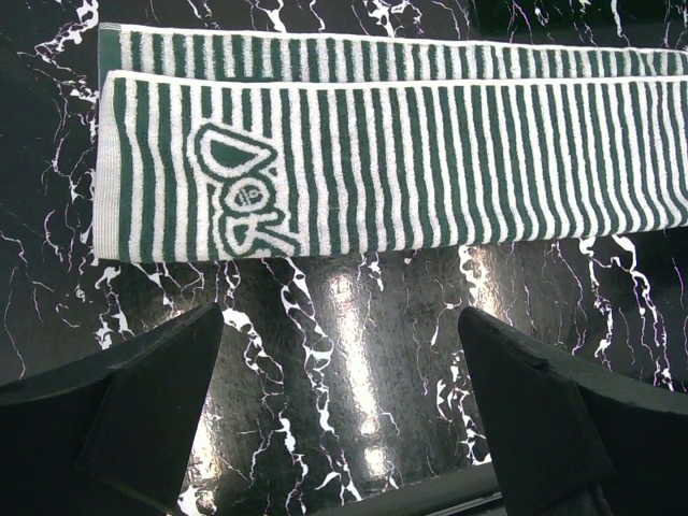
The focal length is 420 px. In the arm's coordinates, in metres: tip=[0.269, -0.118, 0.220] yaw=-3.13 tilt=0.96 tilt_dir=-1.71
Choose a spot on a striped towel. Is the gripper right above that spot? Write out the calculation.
Striped towel: pixel (464, 142)
Where the gripper would land: (291, 302)
Error right in the picture: about 0.157 m
Error up in the picture: about 0.149 m
Picture right, in the arm's axes = (cos(yaw), sin(yaw)) = (cos(-3.13), sin(-3.13)) = (-1.000, -0.012)
Picture up, in the arm's axes = (-sin(yaw), cos(yaw)) = (0.012, -1.000)
Move = error right * picture right + error up * picture up = 0.157 * (-1.000, -0.012) + 0.149 * (0.012, -1.000) = (-0.155, -0.151) m
Goal = tip + move = (0.269, -0.118) + (-0.155, -0.151) = (0.114, -0.269) m
Distance to move = sqrt((-0.155)^2 + (-0.151)^2) = 0.216 m
Lined up (within 0.02 m)? 0.216 >= 0.02, so no
